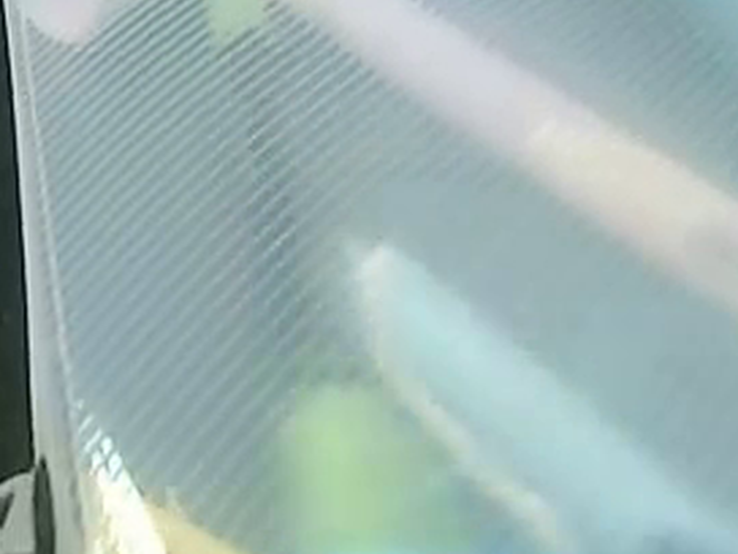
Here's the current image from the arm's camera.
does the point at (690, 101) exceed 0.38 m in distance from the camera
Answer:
No
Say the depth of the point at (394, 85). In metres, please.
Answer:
Approx. 0.211 m
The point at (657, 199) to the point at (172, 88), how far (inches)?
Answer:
Approx. 3.1 in
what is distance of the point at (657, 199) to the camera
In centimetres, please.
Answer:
Approx. 20.4 cm
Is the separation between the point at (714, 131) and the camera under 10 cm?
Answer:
No
